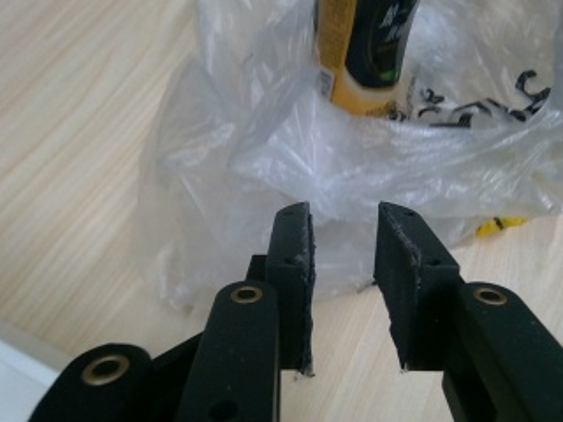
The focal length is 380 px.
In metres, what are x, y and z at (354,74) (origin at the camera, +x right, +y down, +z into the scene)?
(0.039, -0.073, 0.201)

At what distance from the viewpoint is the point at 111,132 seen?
0.24 metres

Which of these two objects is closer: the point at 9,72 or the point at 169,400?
the point at 169,400

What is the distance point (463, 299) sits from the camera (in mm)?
68

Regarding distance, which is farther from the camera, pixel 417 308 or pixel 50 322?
pixel 50 322

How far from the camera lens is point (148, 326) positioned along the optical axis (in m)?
0.20

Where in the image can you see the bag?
(379, 159)

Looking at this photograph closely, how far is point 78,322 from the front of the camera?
7.90 inches

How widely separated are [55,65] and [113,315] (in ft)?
0.58

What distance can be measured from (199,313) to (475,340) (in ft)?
0.53

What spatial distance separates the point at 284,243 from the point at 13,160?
8.84 inches

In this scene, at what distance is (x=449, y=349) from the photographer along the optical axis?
76mm

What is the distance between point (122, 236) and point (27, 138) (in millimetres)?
94

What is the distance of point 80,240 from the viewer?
218 mm

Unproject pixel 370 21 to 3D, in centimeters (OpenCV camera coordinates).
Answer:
(4.3, -9.0, 17.9)

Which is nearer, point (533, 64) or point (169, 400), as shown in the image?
point (169, 400)

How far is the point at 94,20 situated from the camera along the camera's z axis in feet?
0.93

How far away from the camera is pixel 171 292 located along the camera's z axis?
20.5 cm
